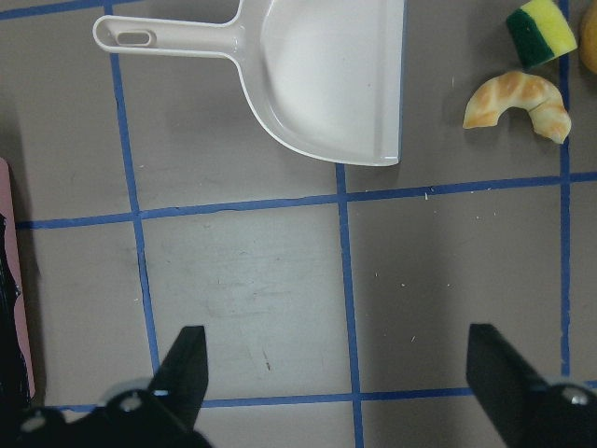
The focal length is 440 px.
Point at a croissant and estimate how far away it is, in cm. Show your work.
Location: (515, 89)
Endpoints: (472, 96), (565, 111)
Size in pixels = √((565 - 472)² + (111 - 96)²) = 94 px
Real size ≈ 9.2 cm
Distance from the camera = focal length · real size / size in pixels = 440 · 9.2 / 94 = 43.1 cm
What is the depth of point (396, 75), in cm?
46.1
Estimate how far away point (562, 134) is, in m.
0.44
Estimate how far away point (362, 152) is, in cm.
47.4
